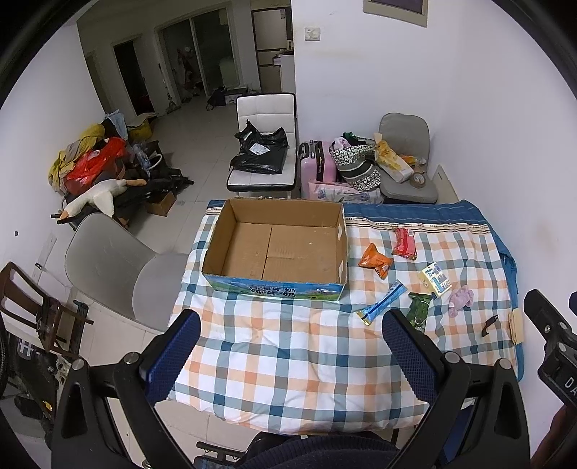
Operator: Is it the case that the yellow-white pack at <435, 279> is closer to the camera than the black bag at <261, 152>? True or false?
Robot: True.
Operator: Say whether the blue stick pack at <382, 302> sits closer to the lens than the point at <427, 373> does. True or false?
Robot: False.
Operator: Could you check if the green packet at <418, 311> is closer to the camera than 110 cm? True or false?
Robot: True.
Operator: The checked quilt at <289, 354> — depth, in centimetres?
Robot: Around 46.0 cm.
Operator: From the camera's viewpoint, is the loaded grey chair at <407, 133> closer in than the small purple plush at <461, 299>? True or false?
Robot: False.
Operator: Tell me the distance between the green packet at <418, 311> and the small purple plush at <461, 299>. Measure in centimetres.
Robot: Around 17.2 cm.
